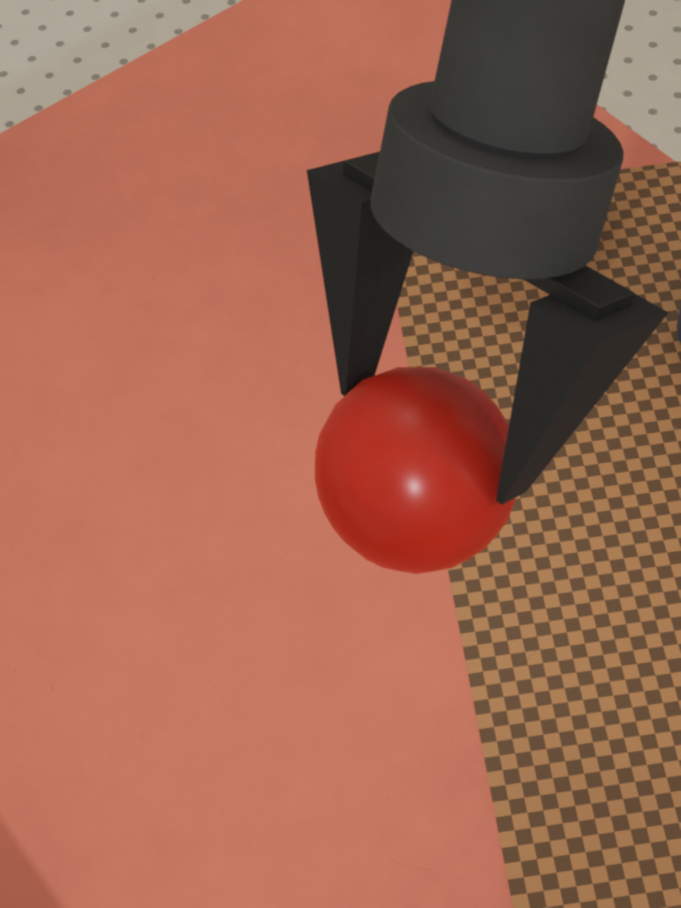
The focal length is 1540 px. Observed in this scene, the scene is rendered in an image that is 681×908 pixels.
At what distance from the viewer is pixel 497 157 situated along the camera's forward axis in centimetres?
50.7

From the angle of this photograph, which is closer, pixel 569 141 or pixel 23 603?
pixel 569 141

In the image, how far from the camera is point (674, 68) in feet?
6.747

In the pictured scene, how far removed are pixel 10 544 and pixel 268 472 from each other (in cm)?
16.0

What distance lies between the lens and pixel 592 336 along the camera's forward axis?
1.666ft

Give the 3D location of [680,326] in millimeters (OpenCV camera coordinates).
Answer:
(212, -79, 964)

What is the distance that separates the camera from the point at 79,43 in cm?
216.1

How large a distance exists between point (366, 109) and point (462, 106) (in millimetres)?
628

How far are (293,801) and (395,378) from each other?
0.314 meters

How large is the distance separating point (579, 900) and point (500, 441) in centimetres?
30.5

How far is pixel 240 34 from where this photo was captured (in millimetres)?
1175

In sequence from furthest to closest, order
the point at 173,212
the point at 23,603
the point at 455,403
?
the point at 173,212 > the point at 23,603 > the point at 455,403

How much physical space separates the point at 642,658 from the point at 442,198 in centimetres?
41.7

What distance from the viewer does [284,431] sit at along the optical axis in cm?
95.6

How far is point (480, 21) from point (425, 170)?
50mm

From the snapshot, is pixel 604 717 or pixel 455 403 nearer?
pixel 455 403

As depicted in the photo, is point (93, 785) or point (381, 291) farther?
point (93, 785)

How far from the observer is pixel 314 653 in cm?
86.6

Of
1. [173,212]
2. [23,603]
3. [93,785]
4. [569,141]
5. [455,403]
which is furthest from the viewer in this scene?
[173,212]

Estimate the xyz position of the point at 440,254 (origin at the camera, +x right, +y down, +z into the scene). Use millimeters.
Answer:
(33, -67, 517)

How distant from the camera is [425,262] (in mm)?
1029

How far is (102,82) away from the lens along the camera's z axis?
3.784ft

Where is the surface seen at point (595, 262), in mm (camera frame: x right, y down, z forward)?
(168, -126, 1019)
